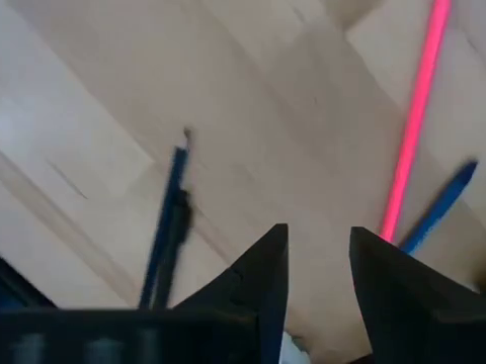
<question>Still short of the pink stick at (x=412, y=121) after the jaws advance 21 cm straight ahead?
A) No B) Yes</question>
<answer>A)</answer>
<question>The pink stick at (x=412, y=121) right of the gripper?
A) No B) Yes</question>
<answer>B)</answer>
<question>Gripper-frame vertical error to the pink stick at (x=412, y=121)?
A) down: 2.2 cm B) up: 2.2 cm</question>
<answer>B)</answer>
